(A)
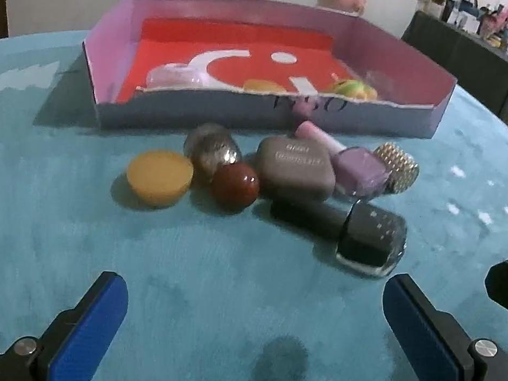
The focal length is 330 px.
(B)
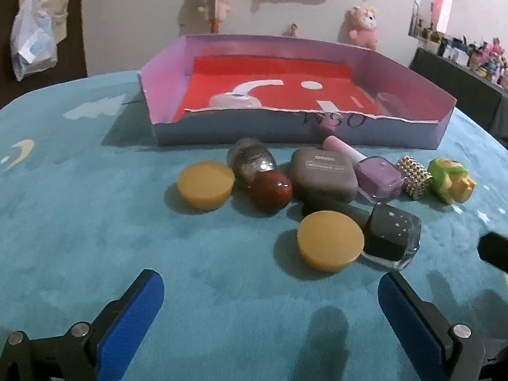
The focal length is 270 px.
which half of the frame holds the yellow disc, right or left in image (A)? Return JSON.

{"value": "left"}

